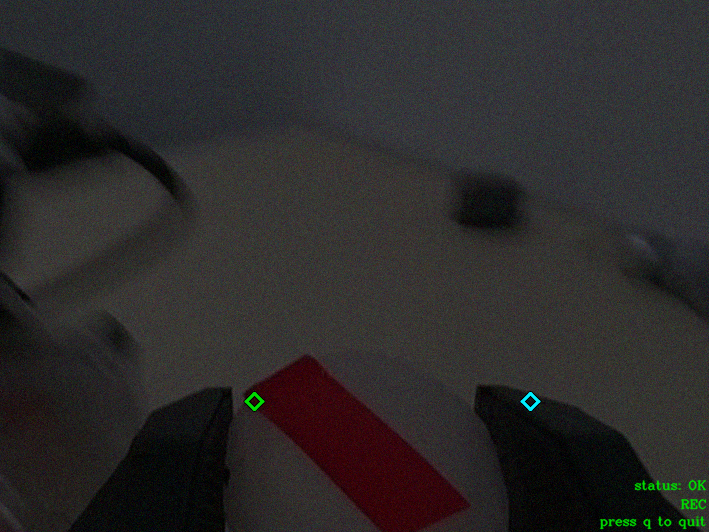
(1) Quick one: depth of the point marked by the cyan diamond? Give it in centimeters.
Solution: approximately 9.5 centimeters
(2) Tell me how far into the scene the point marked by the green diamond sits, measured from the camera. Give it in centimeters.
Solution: approximately 9.6 centimeters
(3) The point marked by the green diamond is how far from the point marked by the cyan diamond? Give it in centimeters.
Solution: approximately 3.5 centimeters
